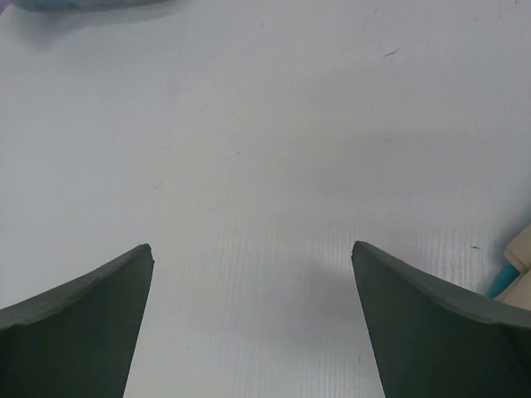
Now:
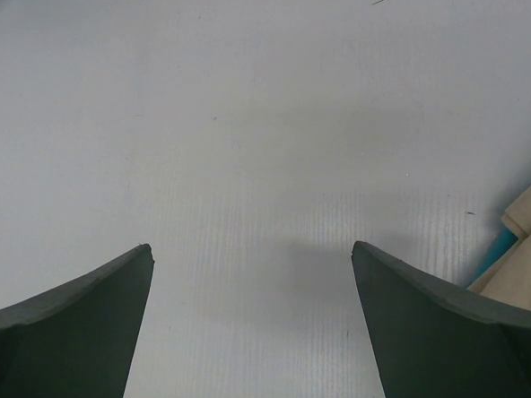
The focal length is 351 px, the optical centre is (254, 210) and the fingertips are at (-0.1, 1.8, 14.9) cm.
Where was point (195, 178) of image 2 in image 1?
[217, 206]
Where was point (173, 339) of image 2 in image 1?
[190, 359]
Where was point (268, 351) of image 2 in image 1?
[282, 374]
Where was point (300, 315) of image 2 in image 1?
[313, 338]
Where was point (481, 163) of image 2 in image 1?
[485, 201]
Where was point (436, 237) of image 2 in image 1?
[443, 269]
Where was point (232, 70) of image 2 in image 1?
[255, 109]
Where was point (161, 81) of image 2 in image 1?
[188, 117]
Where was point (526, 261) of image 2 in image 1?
[527, 293]
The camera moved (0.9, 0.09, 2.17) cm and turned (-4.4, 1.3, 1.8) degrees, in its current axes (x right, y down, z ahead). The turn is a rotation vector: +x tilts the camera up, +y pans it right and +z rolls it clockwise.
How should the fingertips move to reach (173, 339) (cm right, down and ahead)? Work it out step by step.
Same point in image 1: (190, 359)
Lens distortion: small
Corrected for the turn = (190, 359) rotated by (4.4, -1.3, -1.8) degrees = (188, 331)
Shift in x = 188 - 173 = 15 px
Pixels from centre = 188 - 254 = -66 px
Depth = (focal length * move right - pixels from centre * move ahead) / shift = (351 * 0.9 - (-66) * 2.17) / 15 = (315.9 - (-143.22)) / 15 = 459.12 / 15 = 30.6 cm
Right of the camera = (x - centre x) * depth / focal length = (173 - 254) * 30.6 / 351 = -7.1 cm
Down from the camera = (y - centre y) * depth / focal length = (339 - 210) * 30.6 / 351 = 11.2 cm
Offset = (right, down, depth) - fingertips = (-7.1, 11.2, 30.6) - (-0.1, 1.8, 14.9) = (-7.0, 9.4, 15.7) cm
Between the fingers? no
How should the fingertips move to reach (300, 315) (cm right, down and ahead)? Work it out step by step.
Same point in image 1: (313, 338)
Lens distortion: small
Corrected for the turn = (313, 338) rotated by (4.4, -1.3, -1.8) degrees = (307, 306)
Shift in y = 306 - 315 = -9 px, too small to triangulate
Depth ~ 26.8 cm
Right of the camera = (x - centre x) * depth / focal length = (300 - 254) * 26.8 / 351 = 3.5 cm
Down from the camera = (y - centre y) * depth / focal length = (315 - 210) * 26.8 / 351 = 8.0 cm
Offset = (right, down, depth) - fingertips = (3.5, 8.0, 26.8) - (-0.1, 1.8, 14.9) = (3.6, 6.2, 11.9) cm
Between the fingers? no
